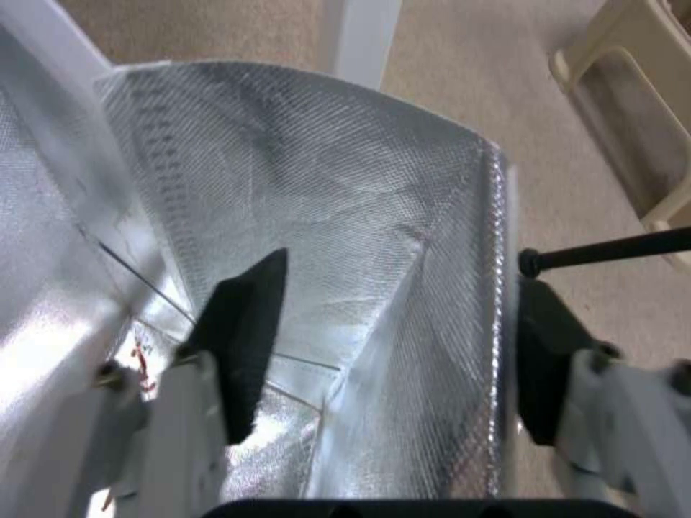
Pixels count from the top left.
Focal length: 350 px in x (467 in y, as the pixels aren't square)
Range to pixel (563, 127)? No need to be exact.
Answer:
~541 mm.
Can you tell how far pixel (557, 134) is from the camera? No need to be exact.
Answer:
~531 mm.
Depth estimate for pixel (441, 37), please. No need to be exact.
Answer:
~586 mm.
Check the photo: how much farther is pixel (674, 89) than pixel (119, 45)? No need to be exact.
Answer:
~79 mm.
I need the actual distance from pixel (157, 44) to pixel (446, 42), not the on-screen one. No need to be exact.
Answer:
~439 mm.
